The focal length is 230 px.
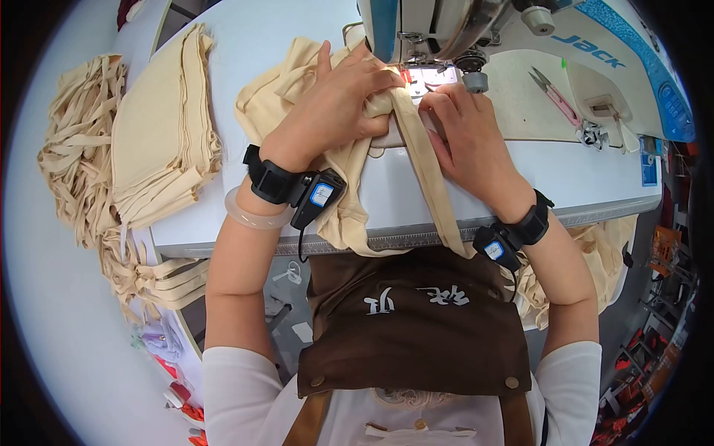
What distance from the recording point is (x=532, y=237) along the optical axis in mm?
192

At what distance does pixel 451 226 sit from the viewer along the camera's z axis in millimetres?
252

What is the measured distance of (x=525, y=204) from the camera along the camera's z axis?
0.190 metres

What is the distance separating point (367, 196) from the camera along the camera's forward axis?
10.55 inches

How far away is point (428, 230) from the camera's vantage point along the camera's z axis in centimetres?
27.0

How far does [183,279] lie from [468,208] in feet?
1.890

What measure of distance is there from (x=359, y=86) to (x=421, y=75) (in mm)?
104

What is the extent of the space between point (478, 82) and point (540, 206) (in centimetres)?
15.9

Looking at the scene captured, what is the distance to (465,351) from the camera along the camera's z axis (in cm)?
16.5

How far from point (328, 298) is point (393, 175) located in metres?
0.279

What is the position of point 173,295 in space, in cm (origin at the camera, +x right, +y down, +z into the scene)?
(-42.1, 17.4, 38.2)

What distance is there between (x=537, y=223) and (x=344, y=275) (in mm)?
334

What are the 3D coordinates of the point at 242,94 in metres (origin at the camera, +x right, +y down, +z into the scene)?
(-0.145, -0.161, 0.235)

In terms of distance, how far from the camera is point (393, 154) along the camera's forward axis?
0.252 metres

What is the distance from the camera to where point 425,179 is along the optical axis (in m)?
0.234

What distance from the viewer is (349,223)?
0.272m

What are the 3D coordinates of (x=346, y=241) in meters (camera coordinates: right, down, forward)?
(-0.011, 0.025, 0.264)

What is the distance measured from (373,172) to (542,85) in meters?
0.273
